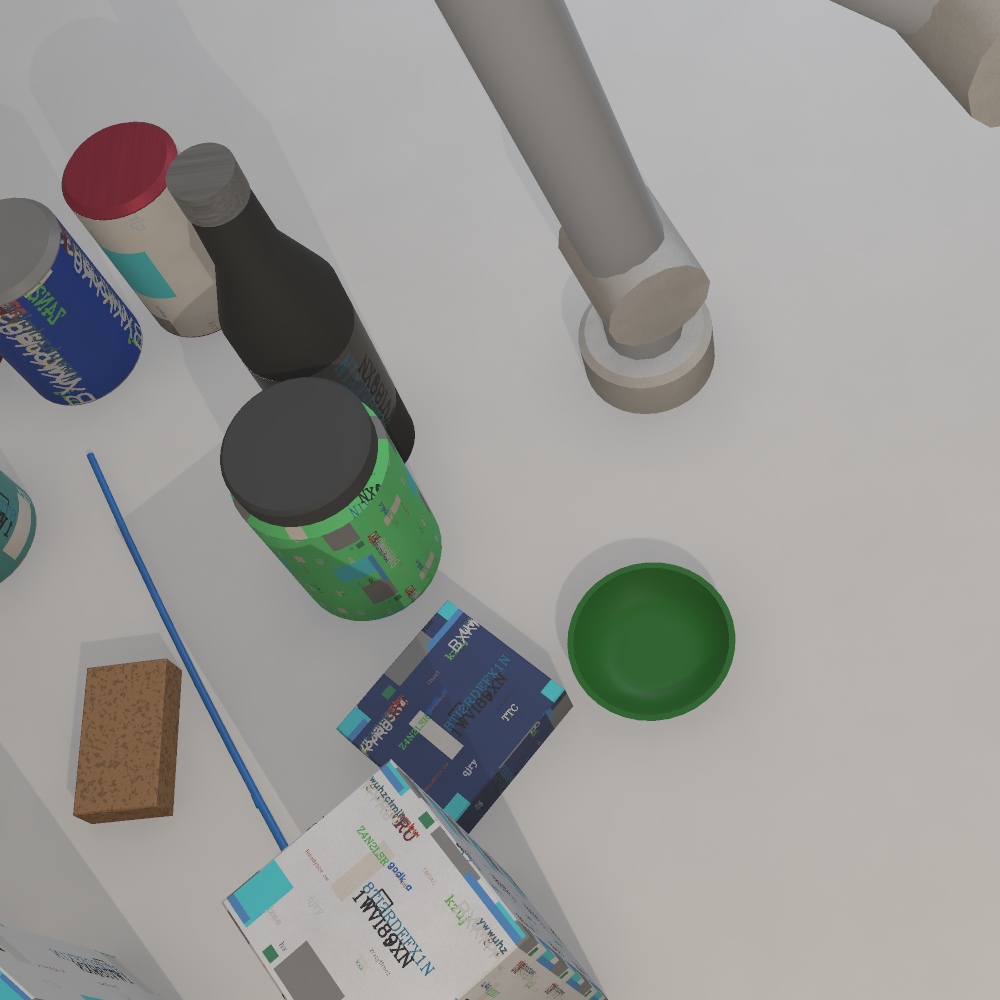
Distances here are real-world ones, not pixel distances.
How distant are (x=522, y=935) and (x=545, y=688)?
22.1 centimetres

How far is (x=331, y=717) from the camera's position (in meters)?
0.666

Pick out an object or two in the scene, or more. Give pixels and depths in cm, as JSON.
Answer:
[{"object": "can", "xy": [144, 224], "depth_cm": 69.5}, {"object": "box", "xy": [457, 714], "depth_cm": 62.3}]

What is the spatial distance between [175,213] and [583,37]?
0.984 feet

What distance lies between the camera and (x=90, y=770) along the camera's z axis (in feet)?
2.152

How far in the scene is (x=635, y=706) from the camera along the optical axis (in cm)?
62.6

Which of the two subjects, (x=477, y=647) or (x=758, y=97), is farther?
(x=758, y=97)

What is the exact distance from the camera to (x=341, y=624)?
27.07 inches

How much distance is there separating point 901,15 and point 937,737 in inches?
13.51

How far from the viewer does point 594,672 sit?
0.638m

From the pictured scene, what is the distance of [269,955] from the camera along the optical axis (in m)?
0.417

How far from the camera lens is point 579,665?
63.3 cm

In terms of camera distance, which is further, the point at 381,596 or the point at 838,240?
the point at 838,240

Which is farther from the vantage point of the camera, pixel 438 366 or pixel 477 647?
pixel 438 366

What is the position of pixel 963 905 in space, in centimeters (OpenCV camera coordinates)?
(20.2, 17.6, 56.9)

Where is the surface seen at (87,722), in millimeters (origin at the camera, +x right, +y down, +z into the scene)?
(-211, 114, 668)

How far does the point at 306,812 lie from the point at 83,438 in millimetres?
275

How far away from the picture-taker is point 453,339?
0.753m
